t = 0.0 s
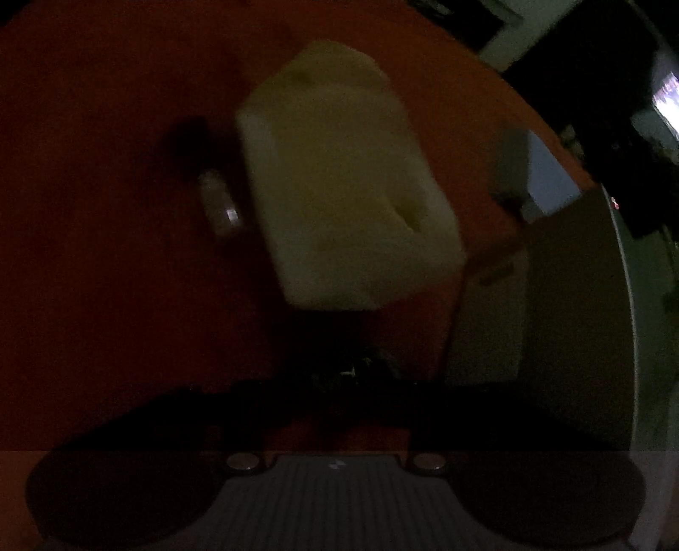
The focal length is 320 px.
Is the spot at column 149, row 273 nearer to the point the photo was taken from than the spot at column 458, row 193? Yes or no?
yes
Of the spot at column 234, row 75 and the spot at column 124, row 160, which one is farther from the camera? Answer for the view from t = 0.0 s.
spot at column 234, row 75
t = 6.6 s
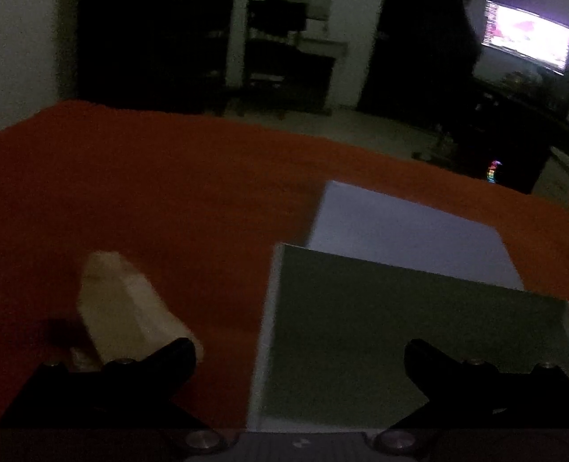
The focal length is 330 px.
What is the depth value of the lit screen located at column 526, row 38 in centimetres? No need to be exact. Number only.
143
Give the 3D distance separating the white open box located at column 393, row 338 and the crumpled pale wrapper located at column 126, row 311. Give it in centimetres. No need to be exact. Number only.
26
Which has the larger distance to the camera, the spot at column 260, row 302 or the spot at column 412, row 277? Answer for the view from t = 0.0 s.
spot at column 260, row 302
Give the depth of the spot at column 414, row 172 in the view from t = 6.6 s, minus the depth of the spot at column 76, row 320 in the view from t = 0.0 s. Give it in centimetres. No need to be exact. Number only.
67
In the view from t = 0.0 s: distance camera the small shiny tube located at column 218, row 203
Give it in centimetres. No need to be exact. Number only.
18
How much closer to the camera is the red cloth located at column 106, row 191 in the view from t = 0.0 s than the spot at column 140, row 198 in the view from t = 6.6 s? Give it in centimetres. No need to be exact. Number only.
38
